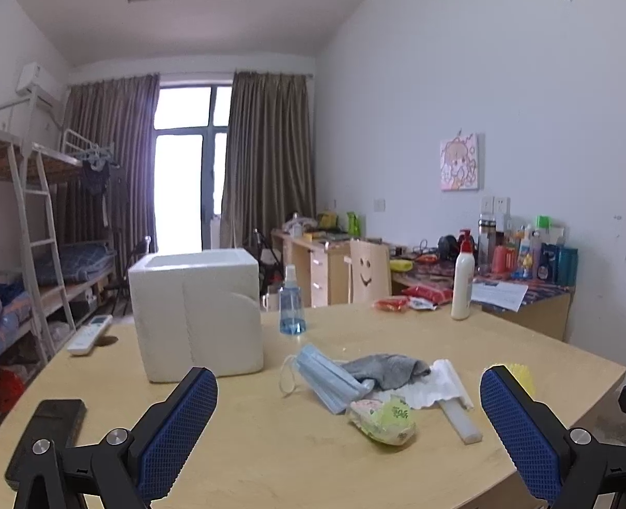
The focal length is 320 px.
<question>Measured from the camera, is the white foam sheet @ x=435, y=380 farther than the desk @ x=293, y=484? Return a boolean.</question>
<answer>True</answer>
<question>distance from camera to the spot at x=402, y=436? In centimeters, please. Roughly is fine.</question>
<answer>26 cm.</answer>
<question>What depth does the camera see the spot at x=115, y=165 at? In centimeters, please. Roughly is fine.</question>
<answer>299 cm.</answer>
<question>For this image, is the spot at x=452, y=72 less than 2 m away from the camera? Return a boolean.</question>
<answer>True</answer>
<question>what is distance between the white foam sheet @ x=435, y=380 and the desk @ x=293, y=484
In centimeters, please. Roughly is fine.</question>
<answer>24 cm.</answer>
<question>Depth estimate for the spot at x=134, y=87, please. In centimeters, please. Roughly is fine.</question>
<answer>310 cm.</answer>
